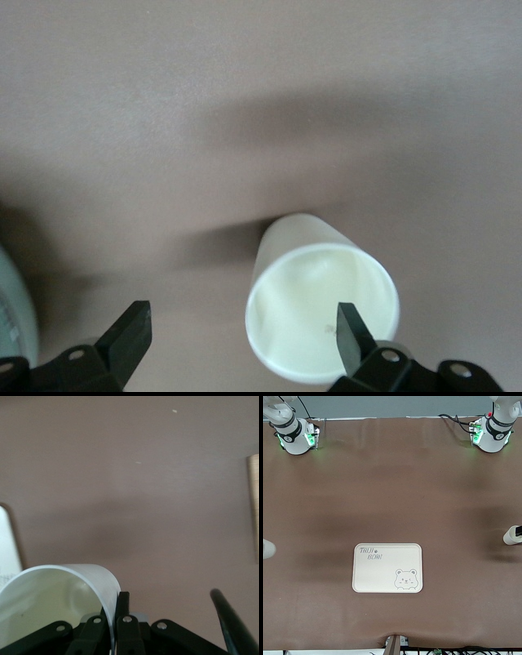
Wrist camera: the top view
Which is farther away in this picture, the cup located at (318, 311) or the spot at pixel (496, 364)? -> the spot at pixel (496, 364)
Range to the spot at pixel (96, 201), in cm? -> 21.9 cm
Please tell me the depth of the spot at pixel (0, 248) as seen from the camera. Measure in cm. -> 20.6 cm
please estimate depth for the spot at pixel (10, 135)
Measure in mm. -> 205 mm
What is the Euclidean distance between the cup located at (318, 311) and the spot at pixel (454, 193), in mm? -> 131 mm
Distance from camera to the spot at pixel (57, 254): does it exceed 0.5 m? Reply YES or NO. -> NO
